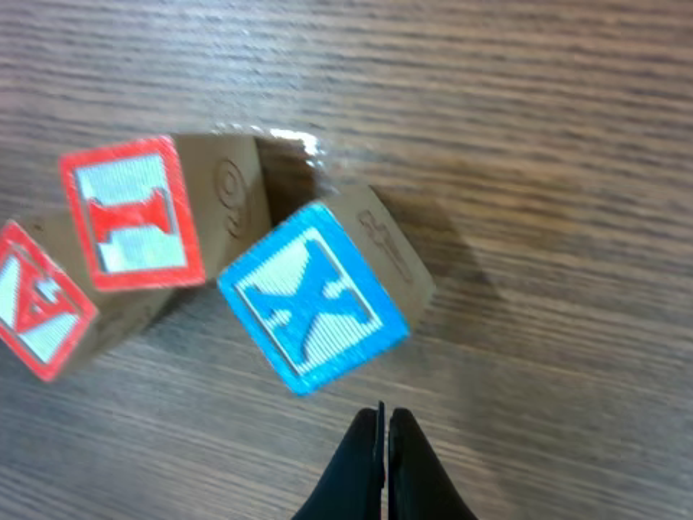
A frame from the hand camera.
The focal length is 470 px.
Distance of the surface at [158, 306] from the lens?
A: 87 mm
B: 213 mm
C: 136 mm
C
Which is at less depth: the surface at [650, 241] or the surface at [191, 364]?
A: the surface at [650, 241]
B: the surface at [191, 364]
A
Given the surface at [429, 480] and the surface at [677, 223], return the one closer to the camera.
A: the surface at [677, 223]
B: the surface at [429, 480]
B
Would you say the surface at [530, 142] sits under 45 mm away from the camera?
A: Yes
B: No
B
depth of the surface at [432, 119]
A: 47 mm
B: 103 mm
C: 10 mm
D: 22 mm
B
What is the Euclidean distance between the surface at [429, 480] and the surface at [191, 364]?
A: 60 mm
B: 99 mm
B
